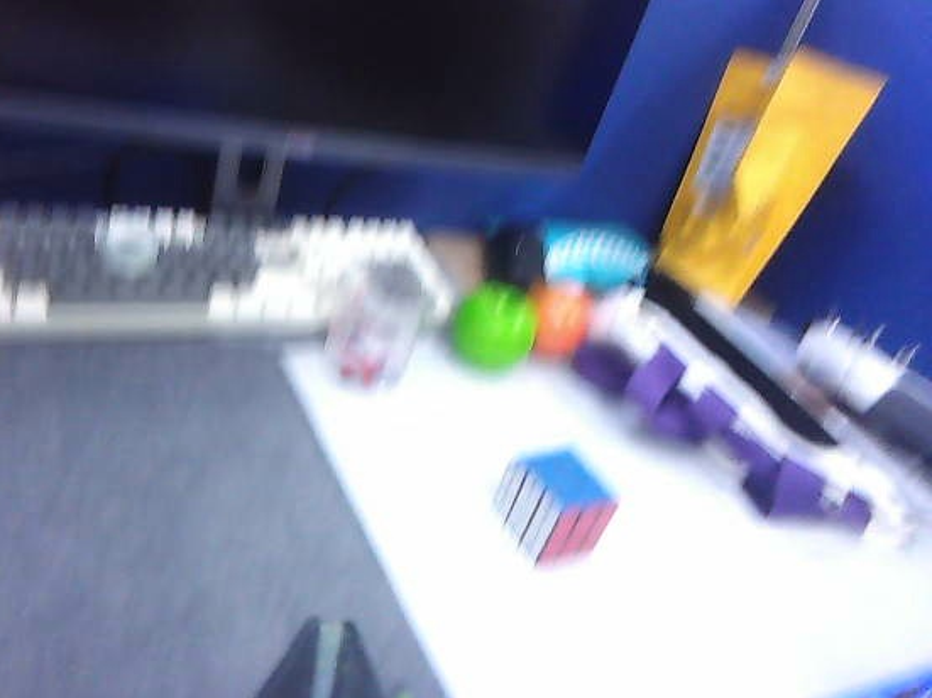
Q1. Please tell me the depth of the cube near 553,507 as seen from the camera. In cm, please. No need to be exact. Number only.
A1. 51

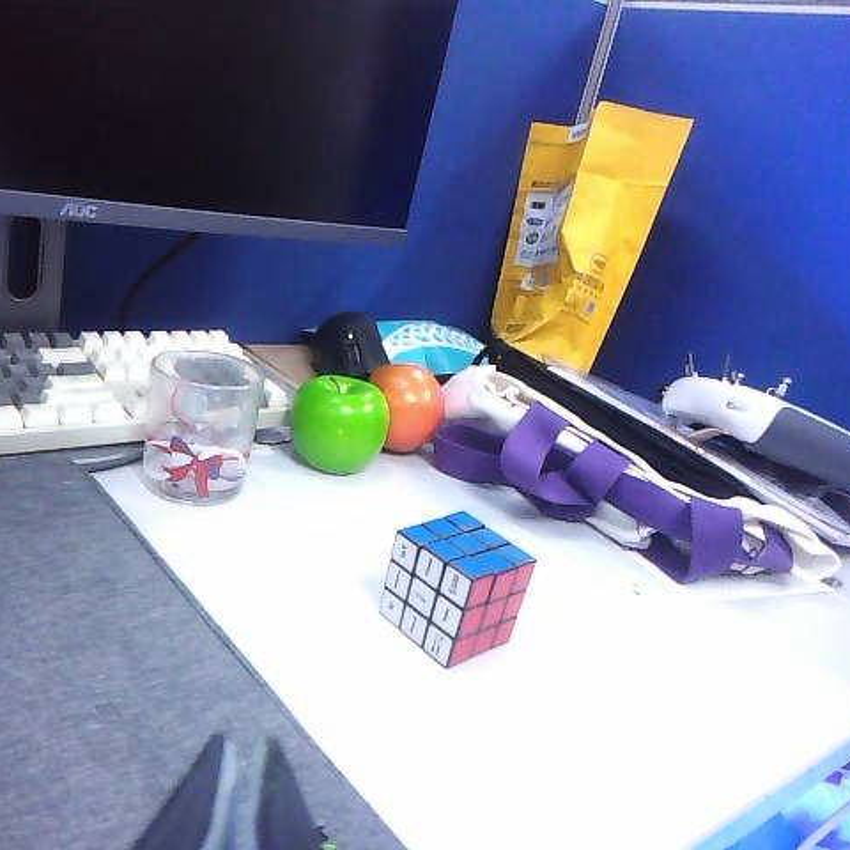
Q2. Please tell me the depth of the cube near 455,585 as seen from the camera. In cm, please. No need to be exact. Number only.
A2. 43

